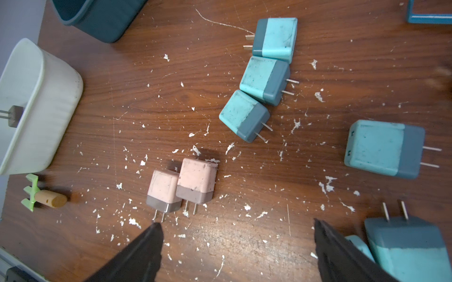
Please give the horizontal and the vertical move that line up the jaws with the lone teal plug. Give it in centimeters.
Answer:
right 12.9, up 2.4
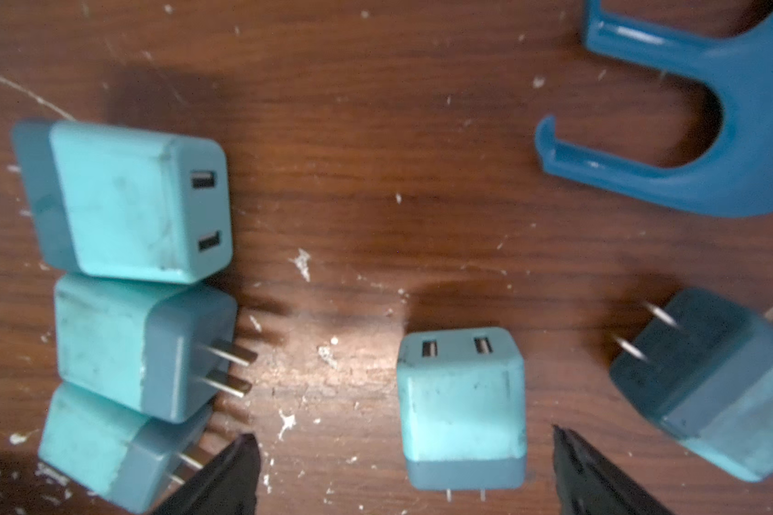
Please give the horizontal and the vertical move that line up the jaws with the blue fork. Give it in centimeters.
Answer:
right 9.5, up 7.7
